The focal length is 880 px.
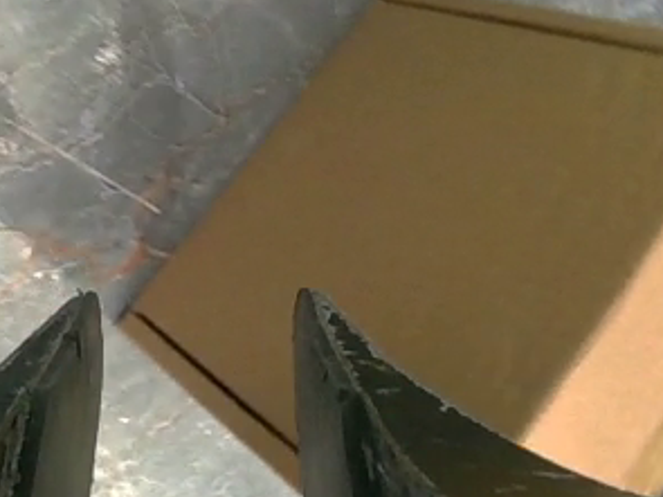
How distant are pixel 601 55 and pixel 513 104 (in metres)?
0.019

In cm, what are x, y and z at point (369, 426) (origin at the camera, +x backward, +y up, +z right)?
(-9.2, -1.8, 0.4)

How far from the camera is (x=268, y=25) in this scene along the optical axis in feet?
0.695

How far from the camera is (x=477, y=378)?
0.162 meters

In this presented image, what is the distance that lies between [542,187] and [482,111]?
0.084 feet

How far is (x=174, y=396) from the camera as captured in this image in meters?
0.235

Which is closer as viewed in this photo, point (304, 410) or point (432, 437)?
point (432, 437)

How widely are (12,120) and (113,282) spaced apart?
49 mm

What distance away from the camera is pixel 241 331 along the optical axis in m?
0.196

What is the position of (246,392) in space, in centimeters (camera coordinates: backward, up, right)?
(-18.8, -3.0, -1.8)

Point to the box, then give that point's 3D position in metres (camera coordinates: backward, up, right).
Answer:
[531,244], at (-0.170, 0.001, 0.036)

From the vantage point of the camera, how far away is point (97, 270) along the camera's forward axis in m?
0.205

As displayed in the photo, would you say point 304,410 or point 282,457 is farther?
point 282,457

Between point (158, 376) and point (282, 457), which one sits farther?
point (158, 376)

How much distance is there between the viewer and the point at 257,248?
0.676ft

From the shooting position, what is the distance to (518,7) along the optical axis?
200mm

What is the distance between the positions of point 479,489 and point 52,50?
140 mm

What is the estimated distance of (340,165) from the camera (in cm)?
20.6
